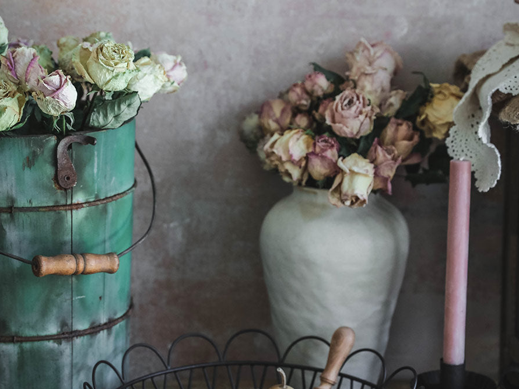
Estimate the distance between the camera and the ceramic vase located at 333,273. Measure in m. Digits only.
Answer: 1.36
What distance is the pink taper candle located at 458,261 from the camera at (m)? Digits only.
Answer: 1.29
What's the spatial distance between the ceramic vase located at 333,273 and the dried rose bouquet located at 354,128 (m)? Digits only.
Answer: 0.16
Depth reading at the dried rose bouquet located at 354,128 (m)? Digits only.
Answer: 1.33
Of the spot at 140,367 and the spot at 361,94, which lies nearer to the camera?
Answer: spot at 361,94
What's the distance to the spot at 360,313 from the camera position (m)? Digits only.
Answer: 1.39
